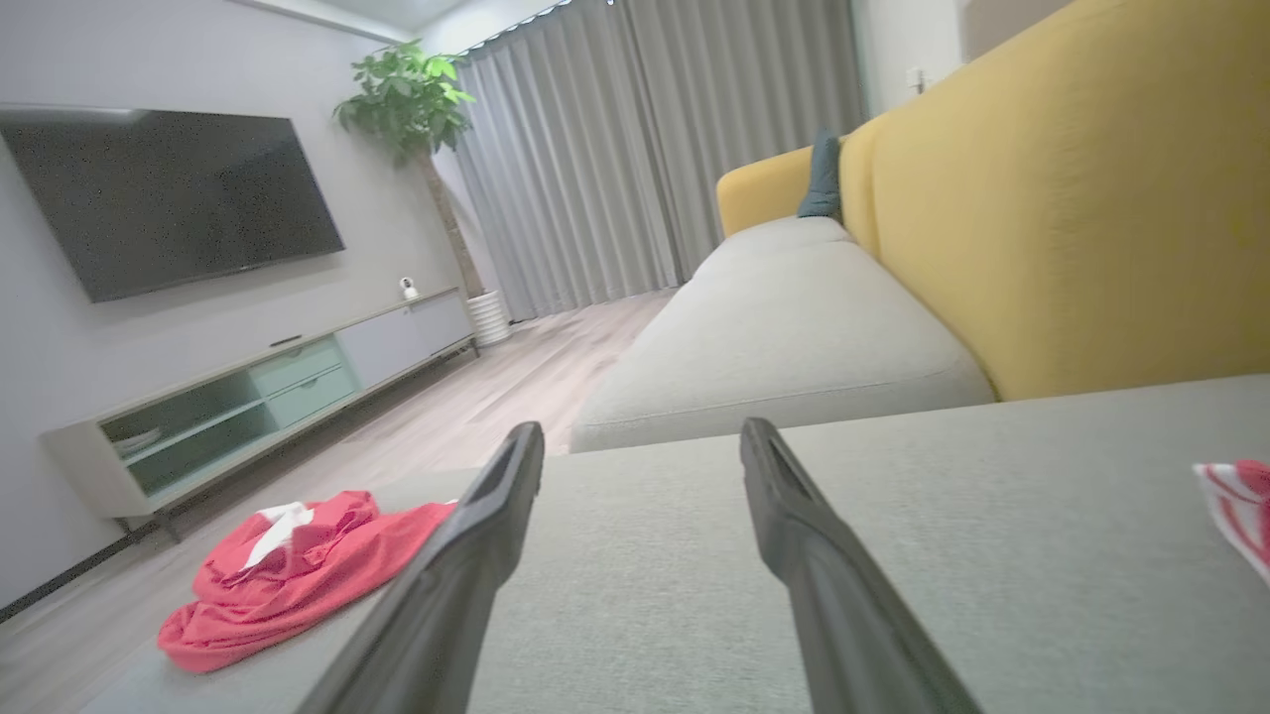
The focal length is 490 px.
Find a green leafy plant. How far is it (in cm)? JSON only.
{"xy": [406, 99], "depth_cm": 303.6}
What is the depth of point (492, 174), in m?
3.913
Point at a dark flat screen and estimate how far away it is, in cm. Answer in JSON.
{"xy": [169, 197], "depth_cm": 200.5}
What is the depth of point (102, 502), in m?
1.636
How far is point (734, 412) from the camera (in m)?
0.630
